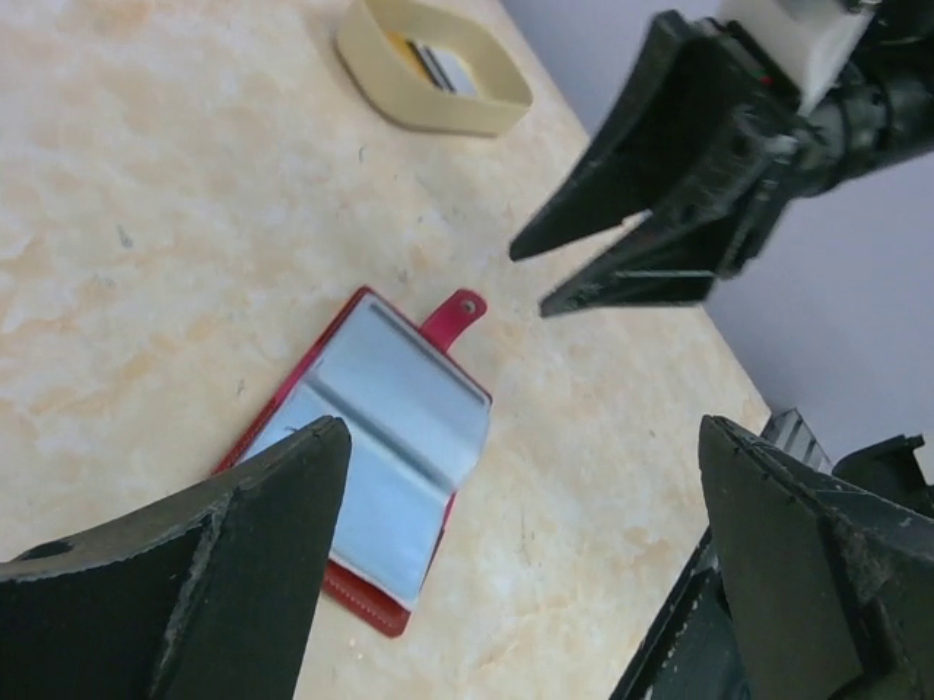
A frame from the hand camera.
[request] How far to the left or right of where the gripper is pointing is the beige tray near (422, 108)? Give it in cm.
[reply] 7.4cm to the left
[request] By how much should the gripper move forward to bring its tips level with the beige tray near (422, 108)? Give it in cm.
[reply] 35.4cm
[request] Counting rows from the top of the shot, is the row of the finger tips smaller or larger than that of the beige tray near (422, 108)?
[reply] larger
